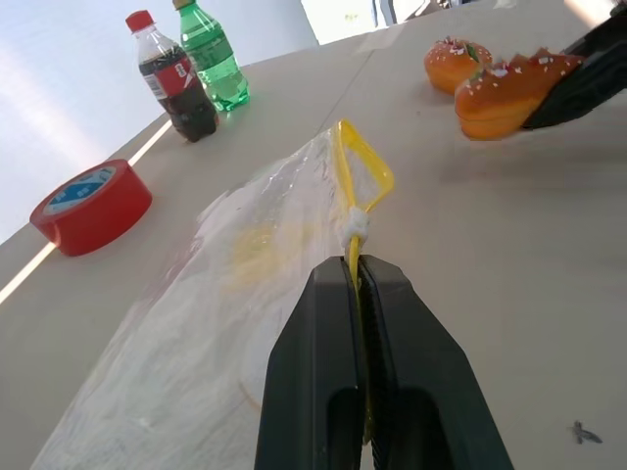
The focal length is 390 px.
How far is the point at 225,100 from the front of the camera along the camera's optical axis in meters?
0.565

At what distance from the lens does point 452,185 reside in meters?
0.254

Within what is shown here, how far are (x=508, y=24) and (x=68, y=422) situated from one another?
21.21 inches

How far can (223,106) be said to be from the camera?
57.3 cm

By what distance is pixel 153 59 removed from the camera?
0.457 m

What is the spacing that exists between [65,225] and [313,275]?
1.275 ft

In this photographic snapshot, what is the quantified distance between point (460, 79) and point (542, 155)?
12.4 centimetres

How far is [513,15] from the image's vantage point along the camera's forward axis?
44.2cm

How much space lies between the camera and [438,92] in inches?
14.51

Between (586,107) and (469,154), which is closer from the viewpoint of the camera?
(586,107)

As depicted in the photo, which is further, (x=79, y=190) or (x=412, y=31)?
(x=412, y=31)

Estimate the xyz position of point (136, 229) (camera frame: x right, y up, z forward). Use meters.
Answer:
(-0.182, 0.009, 0.398)

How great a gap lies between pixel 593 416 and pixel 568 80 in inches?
6.88

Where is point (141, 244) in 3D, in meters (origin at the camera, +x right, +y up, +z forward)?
(-0.164, -0.006, 0.369)

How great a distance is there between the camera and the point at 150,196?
43.8 centimetres

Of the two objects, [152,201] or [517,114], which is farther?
[152,201]

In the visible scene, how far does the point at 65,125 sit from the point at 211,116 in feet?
1.323

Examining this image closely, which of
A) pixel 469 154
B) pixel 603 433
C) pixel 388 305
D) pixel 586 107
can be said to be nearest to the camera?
pixel 388 305

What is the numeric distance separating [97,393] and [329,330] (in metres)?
0.221

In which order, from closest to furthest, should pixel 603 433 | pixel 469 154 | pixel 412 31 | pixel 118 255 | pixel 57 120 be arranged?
pixel 603 433 → pixel 469 154 → pixel 118 255 → pixel 412 31 → pixel 57 120

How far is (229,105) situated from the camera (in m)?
0.571

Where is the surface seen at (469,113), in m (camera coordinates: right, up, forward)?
(0.099, 0.079, 0.244)

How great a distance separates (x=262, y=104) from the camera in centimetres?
54.9
